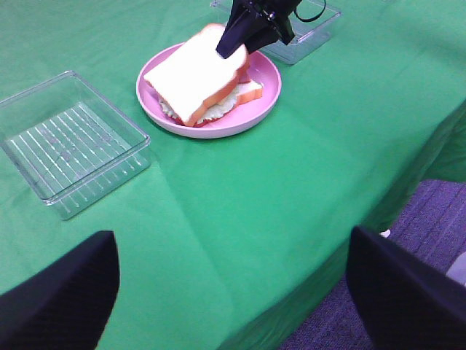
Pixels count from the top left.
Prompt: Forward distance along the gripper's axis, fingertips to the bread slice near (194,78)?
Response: 390 mm

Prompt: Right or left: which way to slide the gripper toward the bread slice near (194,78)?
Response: left

